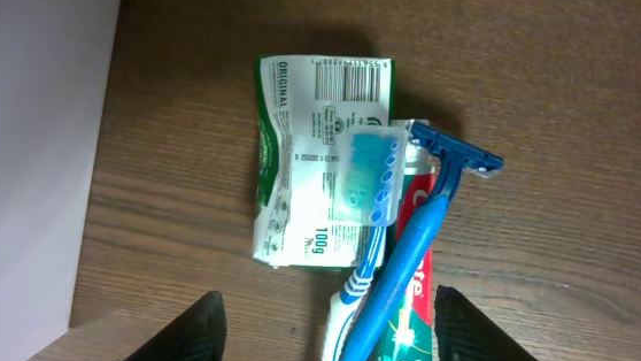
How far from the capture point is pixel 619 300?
0.590 ft

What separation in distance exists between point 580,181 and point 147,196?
0.21 meters

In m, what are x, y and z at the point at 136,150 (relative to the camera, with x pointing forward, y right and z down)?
(0.183, -0.091, -0.015)

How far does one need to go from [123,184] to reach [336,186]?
0.11 meters

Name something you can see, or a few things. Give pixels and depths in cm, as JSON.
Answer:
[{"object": "razor", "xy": [421, 240], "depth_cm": 14.8}]

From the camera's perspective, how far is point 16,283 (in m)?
0.14

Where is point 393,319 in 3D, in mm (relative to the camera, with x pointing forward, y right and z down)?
(165, 32, 61)

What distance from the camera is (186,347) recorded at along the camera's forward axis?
71 millimetres

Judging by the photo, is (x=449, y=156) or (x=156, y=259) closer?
(x=449, y=156)

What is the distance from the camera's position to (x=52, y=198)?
15.5 cm

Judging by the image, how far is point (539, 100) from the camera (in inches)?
6.77

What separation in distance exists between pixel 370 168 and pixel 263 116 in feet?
0.17

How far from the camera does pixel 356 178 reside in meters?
0.14

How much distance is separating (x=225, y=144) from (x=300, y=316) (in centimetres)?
9.3

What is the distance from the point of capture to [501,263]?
18.0 centimetres

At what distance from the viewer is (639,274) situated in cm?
17.8

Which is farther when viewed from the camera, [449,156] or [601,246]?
[601,246]
